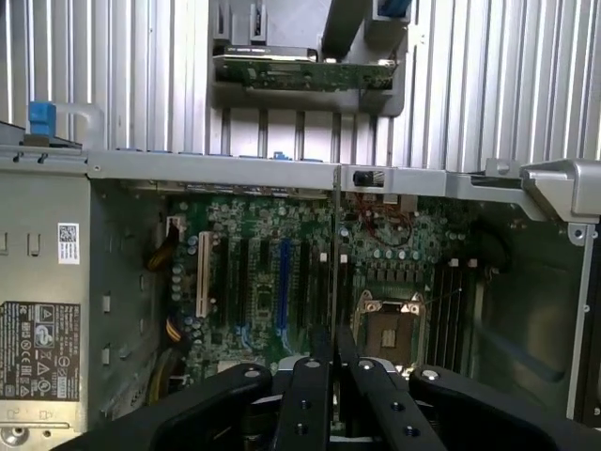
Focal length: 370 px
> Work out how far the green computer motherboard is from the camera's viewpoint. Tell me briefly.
From the lens, the green computer motherboard is about 15.2 in away.
